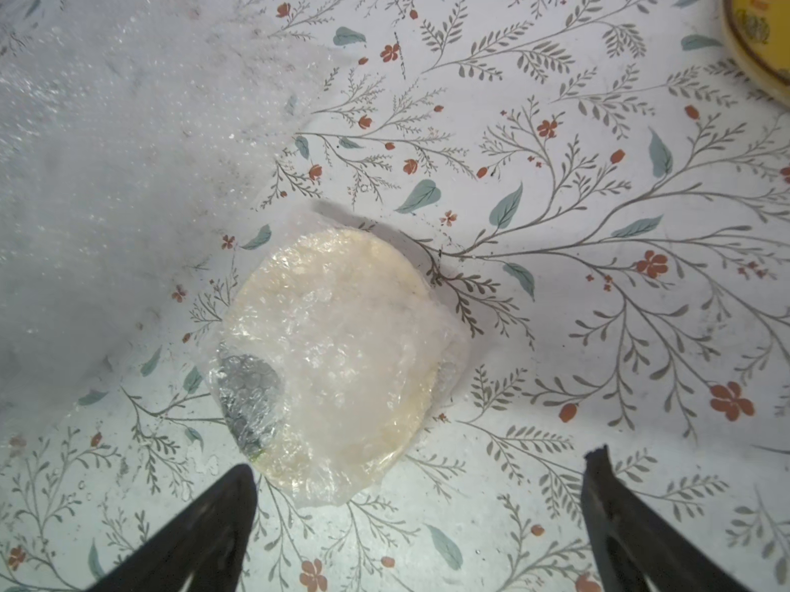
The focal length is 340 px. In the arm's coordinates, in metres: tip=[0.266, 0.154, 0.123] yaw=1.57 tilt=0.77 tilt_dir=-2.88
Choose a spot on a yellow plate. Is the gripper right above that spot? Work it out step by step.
Yellow plate: at (780, 44)
Where the gripper would land: (467, 439)
Offset right in the image ≈ 0.189 m
Offset up in the image ≈ 0.207 m
Image right, in the arm's axes = (cos(yaw), sin(yaw)) = (cos(1.57), sin(1.57)) = (0.001, 1.000)
Image up, in the arm's axes = (-sin(yaw), cos(yaw)) = (-1.000, 0.001)
Move = offset right × image right + offset up × image up = 0.189 × (0.001, 1.000) + 0.207 × (-1.000, 0.001) = (-0.207, 0.189) m
Target = tip + move = (0.266, 0.154) + (-0.207, 0.189) = (0.059, 0.343) m
Length of the move = √((-0.207)² + 0.189²) = 0.280 m
Lined up (within 0.02 m)? 0.280 ≥ 0.02, so no
